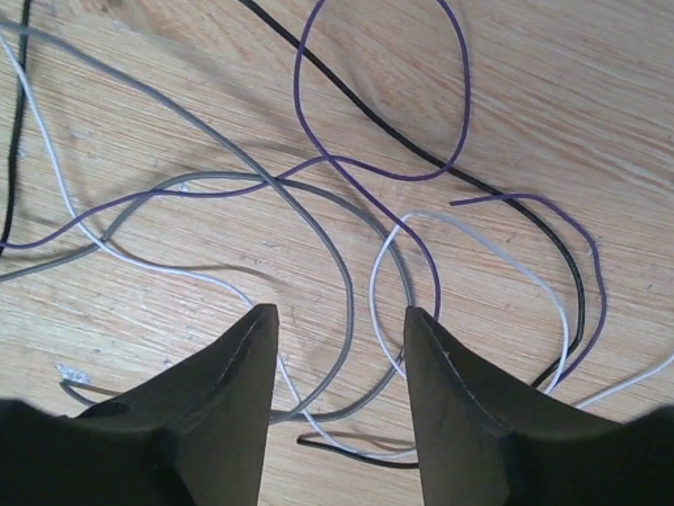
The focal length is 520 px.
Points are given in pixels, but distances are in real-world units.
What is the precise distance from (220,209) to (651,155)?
0.177 m

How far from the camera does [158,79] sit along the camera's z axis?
0.201 metres

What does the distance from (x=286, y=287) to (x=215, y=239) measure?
3.7 cm

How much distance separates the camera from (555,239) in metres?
0.208

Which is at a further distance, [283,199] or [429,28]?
[283,199]

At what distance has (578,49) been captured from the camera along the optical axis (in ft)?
0.624

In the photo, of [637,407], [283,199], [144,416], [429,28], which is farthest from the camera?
[637,407]

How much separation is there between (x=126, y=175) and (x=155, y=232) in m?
0.026

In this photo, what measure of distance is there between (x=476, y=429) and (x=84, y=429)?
0.148 ft

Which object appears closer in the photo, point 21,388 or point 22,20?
point 22,20

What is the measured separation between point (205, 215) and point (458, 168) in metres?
0.107

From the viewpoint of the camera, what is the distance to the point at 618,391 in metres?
0.231

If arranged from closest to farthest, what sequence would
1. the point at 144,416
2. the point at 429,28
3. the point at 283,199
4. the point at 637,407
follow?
the point at 144,416
the point at 429,28
the point at 283,199
the point at 637,407

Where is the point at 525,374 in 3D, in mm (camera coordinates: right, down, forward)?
(87, 56, 231)

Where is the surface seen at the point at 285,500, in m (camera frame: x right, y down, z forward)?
(-0.026, 0.125, 0.258)

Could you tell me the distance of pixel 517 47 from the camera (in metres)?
0.191

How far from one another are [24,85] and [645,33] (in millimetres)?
238

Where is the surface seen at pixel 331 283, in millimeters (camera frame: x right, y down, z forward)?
(-2, 13, 223)

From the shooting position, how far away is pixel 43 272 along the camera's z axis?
227mm

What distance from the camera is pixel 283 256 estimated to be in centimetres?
22.0

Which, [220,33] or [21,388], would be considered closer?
[220,33]

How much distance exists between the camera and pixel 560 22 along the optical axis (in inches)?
7.39

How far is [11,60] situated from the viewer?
0.202 m
